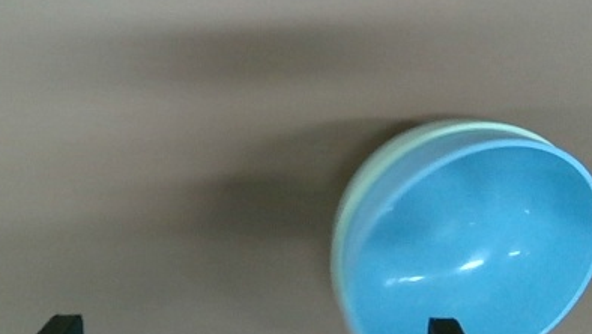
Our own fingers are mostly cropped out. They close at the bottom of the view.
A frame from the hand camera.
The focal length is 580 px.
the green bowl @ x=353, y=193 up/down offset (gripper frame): Up by 9 millimeters.
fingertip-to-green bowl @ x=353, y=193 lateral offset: Right by 40 millimeters.
